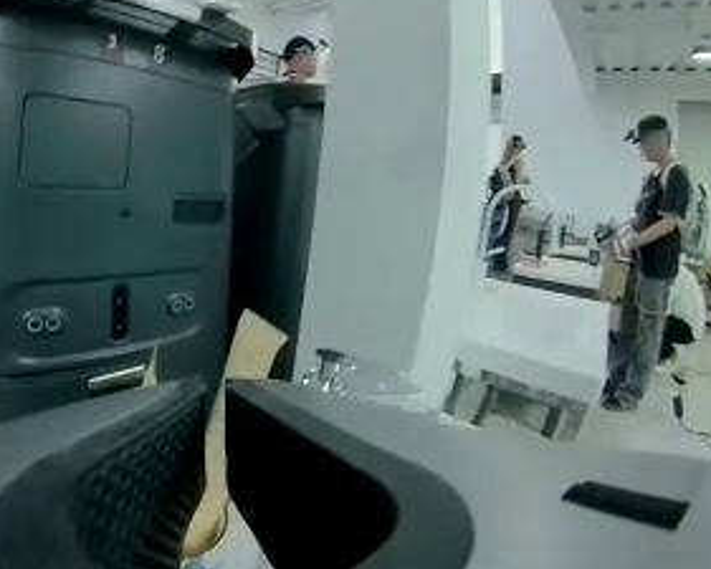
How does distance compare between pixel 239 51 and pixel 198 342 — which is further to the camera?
pixel 198 342

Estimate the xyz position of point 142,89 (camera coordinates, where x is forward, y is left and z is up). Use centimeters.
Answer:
(44.2, 29.6, 28.0)

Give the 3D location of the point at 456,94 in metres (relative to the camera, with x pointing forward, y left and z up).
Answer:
(0.560, -0.169, 0.278)

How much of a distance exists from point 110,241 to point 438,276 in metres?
0.50

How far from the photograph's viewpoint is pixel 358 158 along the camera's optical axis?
651 millimetres

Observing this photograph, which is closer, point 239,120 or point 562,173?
point 239,120

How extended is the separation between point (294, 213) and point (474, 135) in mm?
495

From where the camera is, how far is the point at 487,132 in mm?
694

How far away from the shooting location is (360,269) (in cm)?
67.9

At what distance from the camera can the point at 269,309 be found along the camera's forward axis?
3.410 ft

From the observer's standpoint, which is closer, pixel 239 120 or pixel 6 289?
pixel 6 289

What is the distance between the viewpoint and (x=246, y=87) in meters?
0.91

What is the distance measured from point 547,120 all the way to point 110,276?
19.351 feet

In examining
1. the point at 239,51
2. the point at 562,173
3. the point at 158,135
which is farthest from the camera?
the point at 562,173

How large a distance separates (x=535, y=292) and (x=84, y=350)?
1.36 meters

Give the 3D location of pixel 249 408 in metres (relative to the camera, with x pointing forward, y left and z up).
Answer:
(0.100, 0.026, -0.034)

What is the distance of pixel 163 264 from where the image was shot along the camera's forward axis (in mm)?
555

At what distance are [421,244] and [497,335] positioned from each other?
38.8 cm

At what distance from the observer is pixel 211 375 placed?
71.5 centimetres

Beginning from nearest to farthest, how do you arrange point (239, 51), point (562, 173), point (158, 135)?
point (158, 135) < point (239, 51) < point (562, 173)

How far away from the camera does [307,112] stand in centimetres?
90.2

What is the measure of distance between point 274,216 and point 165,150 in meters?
0.48

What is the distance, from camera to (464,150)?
2.008 ft
